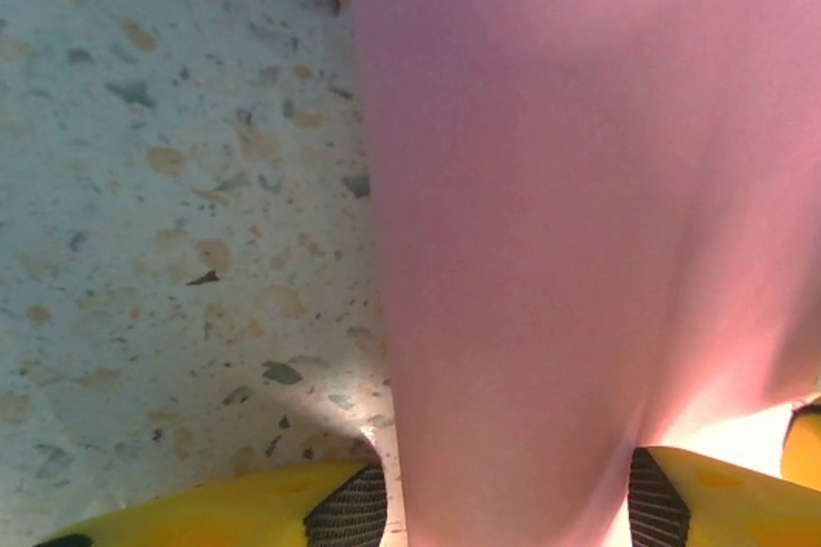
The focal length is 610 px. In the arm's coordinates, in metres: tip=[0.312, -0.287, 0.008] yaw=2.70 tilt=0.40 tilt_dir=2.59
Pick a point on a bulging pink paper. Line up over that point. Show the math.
Bulging pink paper: at (612, 192)
Where the gripper would land: (496, 473)
Error right in the picture ≈ 0.015 m
Error up in the picture ≈ 0.046 m
Picture right, in the arm's axes = (cos(yaw), sin(yaw)) = (cos(2.70), sin(2.70)) = (-0.904, 0.427)
Picture up, in the arm's axes = (-sin(yaw), cos(yaw)) = (-0.427, -0.904)
Move = error right × picture right + error up × picture up = 0.015 × (-0.904, 0.427) + 0.046 × (-0.427, -0.904) = (-0.033, -0.035) m
New position = tip + move = (0.312, -0.287) + (-0.033, -0.035) = (0.279, -0.322) m
Length of the move = √((-0.033)² + (-0.035)²) = 0.048 m
Lined up to begin with (within 0.02 m)? 0.048 ≥ 0.02, so no
